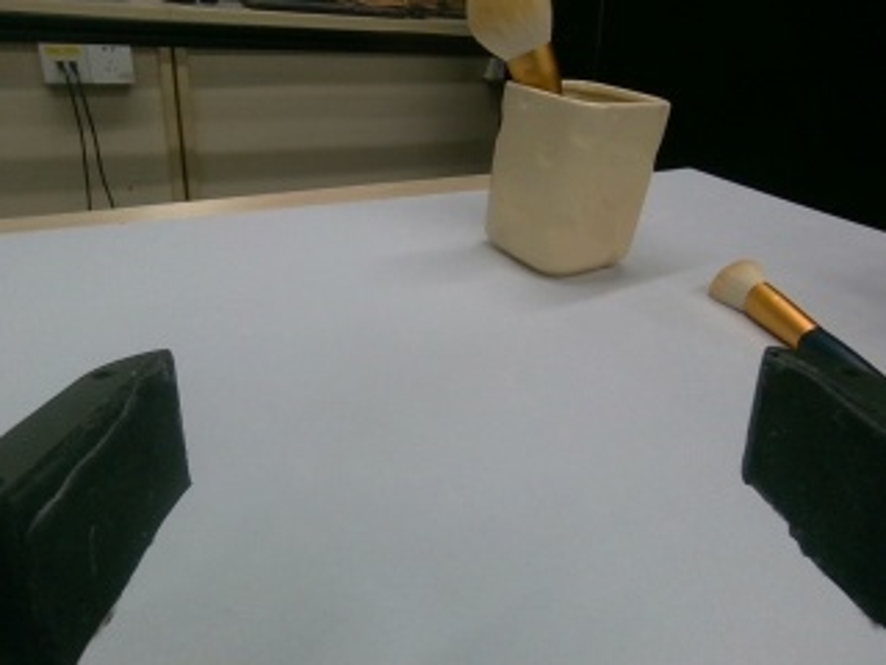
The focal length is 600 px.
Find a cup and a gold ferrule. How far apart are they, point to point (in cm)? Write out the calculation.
Cup: at (577, 145), depth ≈ 34.1 cm
Gold ferrule: at (773, 311), depth ≈ 34.0 cm
Gap across the image ≈ 14.7 cm
Depth gap = 34.1 − 34.0 = 0.1 cm
Distance = √(gap across the image² + depth gap²) = √(14.7² + 0.1²) = 14.7 cm
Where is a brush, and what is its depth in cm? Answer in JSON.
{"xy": [516, 31], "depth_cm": 34.7}
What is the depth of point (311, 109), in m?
1.570
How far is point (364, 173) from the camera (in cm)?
174.6
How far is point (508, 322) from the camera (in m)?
0.333
